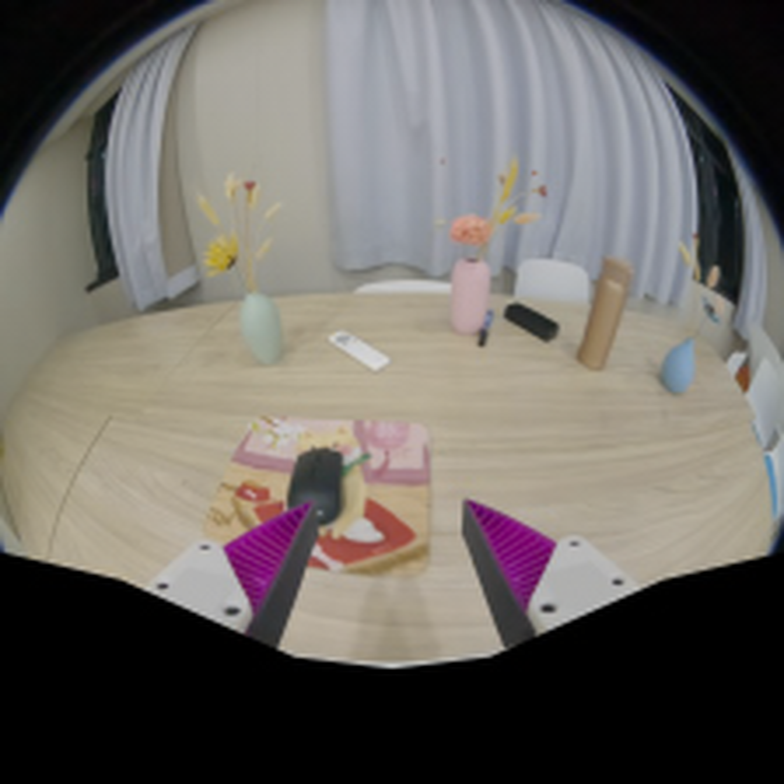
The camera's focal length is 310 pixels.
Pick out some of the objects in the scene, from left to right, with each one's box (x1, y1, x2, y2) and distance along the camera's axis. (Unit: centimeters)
colorful mouse pad: [203, 416, 430, 574], 35.5 cm
light green vase: [242, 294, 284, 364], 47.4 cm
black computer mouse: [287, 448, 343, 525], 30.8 cm
white remote control: [329, 332, 388, 371], 54.3 cm
pink vase: [452, 259, 490, 336], 50.0 cm
dried flower: [452, 214, 494, 245], 41.6 cm
black case: [504, 301, 560, 340], 59.3 cm
white chair: [514, 259, 592, 304], 100.5 cm
brown cylinder: [578, 259, 634, 371], 38.4 cm

